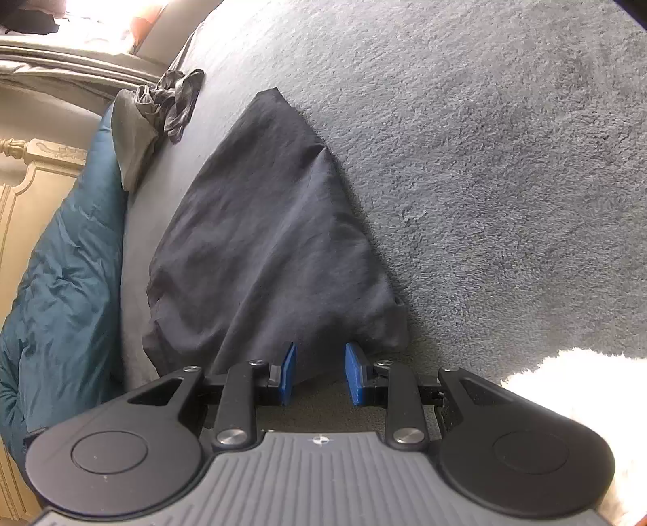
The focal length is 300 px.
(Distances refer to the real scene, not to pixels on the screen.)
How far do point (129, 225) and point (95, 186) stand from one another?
0.20 metres

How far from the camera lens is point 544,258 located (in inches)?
4.68

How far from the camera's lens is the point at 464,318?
146 mm

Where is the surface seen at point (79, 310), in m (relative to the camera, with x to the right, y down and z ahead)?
(-0.555, 0.075, 0.521)

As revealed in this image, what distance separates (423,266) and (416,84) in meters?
0.12

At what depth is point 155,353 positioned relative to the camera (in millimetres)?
297

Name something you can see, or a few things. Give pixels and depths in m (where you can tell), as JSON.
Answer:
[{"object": "teal quilt", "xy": [61, 263]}, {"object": "crumpled dark cloth", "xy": [178, 101], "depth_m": 0.463}]

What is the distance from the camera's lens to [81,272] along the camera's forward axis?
56.6cm

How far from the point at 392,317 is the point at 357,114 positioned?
148 mm

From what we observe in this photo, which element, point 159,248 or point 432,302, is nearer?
point 432,302

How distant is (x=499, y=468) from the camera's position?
4.3 centimetres

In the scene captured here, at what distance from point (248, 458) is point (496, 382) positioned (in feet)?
0.43

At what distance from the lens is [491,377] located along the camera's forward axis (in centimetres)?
13.1

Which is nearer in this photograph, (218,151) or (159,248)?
(218,151)

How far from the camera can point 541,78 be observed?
0.11 m

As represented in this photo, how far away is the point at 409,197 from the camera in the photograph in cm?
17.0

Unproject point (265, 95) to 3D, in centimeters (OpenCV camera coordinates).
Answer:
(-5.1, -16.7, 23.6)

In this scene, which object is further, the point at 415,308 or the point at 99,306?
the point at 99,306
